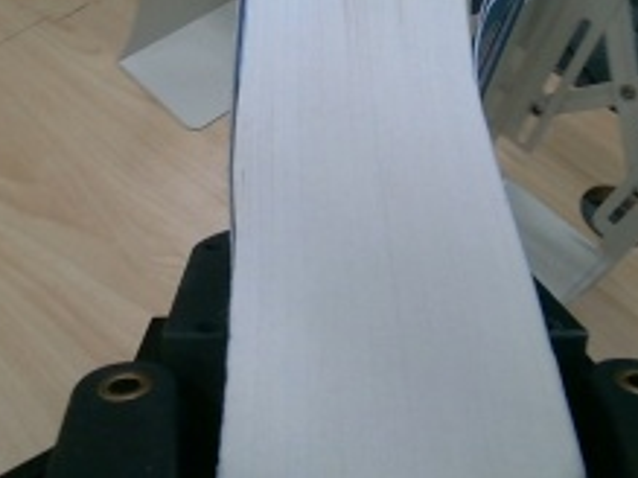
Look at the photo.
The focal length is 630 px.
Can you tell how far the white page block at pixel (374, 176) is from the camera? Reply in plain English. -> The white page block at pixel (374, 176) is at a depth of 8.8 cm.
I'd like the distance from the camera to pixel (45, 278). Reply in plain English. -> From the viewpoint of this photo, pixel (45, 278) is 35.5 cm away.
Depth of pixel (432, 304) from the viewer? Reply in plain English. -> In camera coordinates, pixel (432, 304) has a depth of 7.9 cm.
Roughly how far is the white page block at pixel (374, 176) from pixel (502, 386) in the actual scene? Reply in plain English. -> The segment joining the white page block at pixel (374, 176) and pixel (502, 386) has a length of 3.2 cm.
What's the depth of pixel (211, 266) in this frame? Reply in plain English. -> From the lens, pixel (211, 266) is about 9.1 cm away.
